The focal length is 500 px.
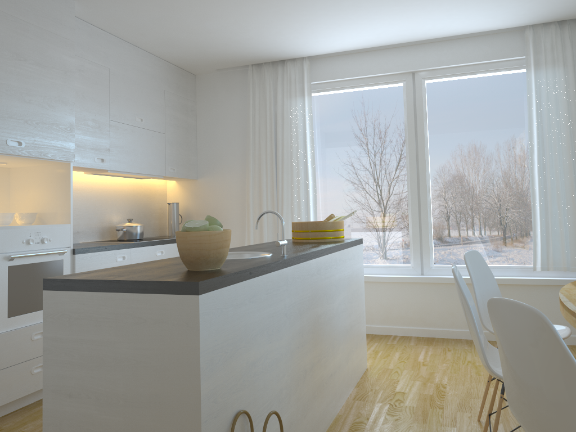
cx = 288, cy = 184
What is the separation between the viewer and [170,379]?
58.8 inches

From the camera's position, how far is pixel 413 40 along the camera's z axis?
15.0ft

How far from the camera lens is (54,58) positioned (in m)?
3.34

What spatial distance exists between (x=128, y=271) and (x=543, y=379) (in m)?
1.37

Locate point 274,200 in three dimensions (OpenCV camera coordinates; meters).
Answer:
(-0.13, 0.16, 4.99)

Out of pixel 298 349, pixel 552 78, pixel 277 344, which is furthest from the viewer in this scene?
pixel 552 78

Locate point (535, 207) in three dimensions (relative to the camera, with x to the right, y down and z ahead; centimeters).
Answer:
(210, 20, 422)

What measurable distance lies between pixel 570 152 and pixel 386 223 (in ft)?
5.47

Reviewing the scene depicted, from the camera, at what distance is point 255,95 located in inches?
203

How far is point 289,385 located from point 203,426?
743 mm

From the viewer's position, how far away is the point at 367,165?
16.0 ft

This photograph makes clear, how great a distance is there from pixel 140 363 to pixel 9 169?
2.71m

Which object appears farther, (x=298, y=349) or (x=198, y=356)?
(x=298, y=349)

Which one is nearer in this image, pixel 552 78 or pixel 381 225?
pixel 552 78

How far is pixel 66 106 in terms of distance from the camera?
341cm

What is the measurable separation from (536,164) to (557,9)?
125 cm

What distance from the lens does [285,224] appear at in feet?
16.1

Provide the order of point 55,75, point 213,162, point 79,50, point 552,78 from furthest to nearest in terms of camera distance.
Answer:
point 213,162 → point 552,78 → point 79,50 → point 55,75

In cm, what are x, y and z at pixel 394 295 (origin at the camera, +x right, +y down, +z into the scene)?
(99, 103, 463)

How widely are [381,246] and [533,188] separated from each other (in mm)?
1433

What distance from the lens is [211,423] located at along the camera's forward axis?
1.51 metres

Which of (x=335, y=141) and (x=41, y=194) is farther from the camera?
(x=335, y=141)

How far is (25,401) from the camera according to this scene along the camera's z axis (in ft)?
10.2
